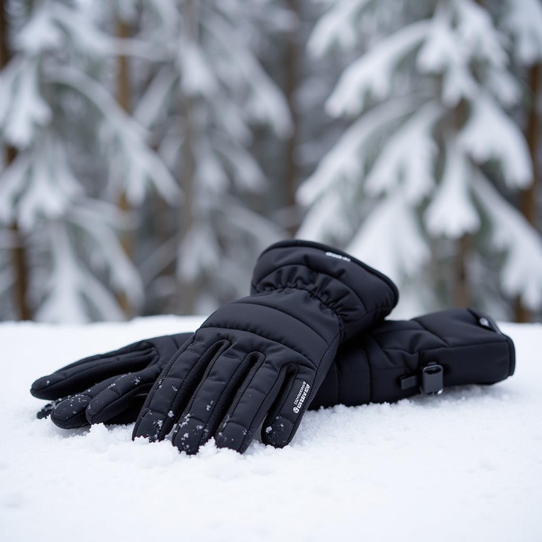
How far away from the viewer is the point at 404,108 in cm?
549

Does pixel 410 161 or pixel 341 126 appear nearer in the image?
pixel 410 161

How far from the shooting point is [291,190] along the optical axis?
433 inches

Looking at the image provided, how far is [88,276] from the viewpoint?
6250mm

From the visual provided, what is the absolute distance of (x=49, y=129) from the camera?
598 cm

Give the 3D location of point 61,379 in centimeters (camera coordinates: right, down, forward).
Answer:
(-76, 39, 169)

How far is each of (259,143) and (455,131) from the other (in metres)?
7.84

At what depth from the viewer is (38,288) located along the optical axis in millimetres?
8438

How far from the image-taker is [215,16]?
27.5 feet

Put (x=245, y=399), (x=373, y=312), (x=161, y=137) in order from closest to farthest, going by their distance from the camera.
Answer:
(x=245, y=399)
(x=373, y=312)
(x=161, y=137)

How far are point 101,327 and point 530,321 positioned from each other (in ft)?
21.3

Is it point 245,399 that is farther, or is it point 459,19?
point 459,19

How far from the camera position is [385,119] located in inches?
212

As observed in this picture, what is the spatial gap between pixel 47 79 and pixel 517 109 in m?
6.79

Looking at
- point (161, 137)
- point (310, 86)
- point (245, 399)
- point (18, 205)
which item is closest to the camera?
point (245, 399)

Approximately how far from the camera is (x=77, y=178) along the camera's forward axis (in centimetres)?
1141

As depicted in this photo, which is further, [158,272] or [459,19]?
[158,272]

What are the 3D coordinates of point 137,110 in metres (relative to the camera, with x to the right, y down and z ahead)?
(-2.54, -3.06, 8.84)

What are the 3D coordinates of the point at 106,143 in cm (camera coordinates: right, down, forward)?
(-225, -174, 631)

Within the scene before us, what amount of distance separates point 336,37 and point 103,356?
16.0 ft

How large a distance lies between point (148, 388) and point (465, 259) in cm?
461

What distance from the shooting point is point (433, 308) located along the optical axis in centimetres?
548

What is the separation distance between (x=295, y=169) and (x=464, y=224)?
692 centimetres
